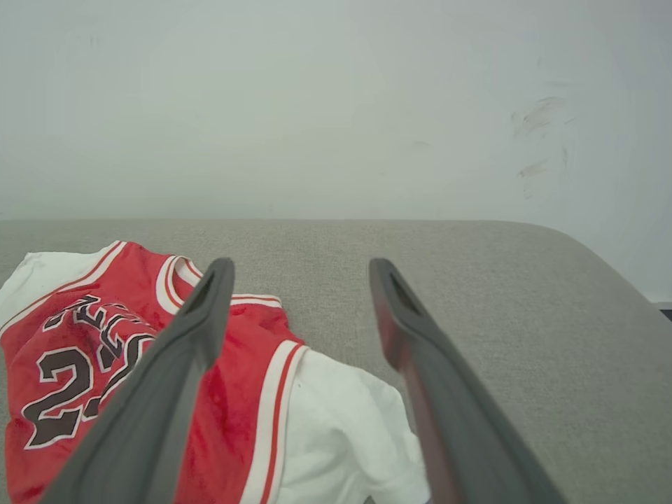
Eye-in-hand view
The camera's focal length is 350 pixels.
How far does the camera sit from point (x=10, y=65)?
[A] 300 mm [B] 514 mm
[B]
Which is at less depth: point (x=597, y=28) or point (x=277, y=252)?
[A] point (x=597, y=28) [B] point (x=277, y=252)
[B]
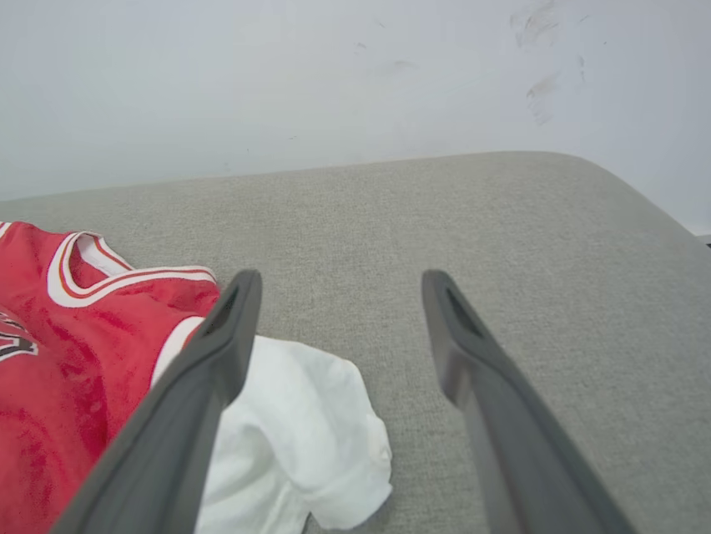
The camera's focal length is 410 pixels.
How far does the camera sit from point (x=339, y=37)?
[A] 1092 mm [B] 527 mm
[B]
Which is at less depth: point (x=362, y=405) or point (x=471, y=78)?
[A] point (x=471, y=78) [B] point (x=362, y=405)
[B]
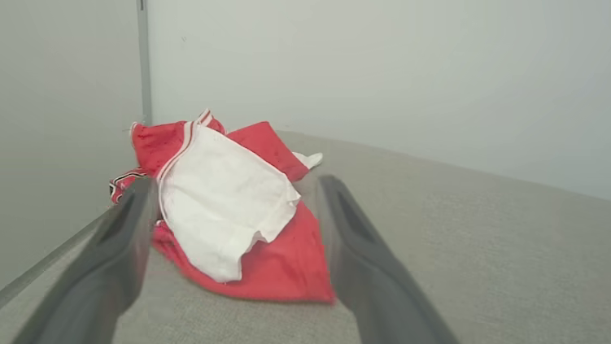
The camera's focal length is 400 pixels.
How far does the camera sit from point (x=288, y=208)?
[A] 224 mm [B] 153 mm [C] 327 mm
[C]
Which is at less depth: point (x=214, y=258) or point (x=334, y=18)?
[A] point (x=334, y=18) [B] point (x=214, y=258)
[B]
